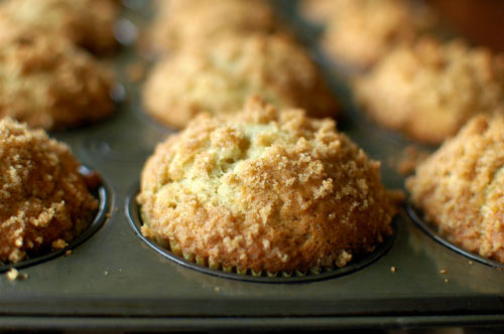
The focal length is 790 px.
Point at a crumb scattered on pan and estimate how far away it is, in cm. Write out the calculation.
Pixel: (408, 159)
Endpoints: (394, 168), (423, 150)
Size in the image = √((423 - 394)² + (168 - 150)²) = 34 px
True size ≈ 1.2 cm
Distance from the camera = focal length · true size / size in the image = 790 · 1.2 / 34 = 27.9 cm
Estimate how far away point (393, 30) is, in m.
0.362
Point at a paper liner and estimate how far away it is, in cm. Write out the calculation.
Pixel: (237, 269)
Endpoints: (154, 238), (338, 267)
Size in the image = √((338 - 154)² + (267 - 238)²) = 186 px
True size ≈ 4.9 cm
Distance from the camera = focal length · true size / size in the image = 790 · 4.9 / 186 = 20.8 cm
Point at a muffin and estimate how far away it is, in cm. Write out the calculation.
Pixel: (264, 193)
Endpoints: (141, 185), (395, 201)
Size in the image = √((395 - 141)² + (201 - 185)²) = 255 px
True size ≈ 6.8 cm
Distance from the camera = focal length · true size / size in the image = 790 · 6.8 / 255 = 21.1 cm
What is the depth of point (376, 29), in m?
0.364
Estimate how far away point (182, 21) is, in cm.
36.0
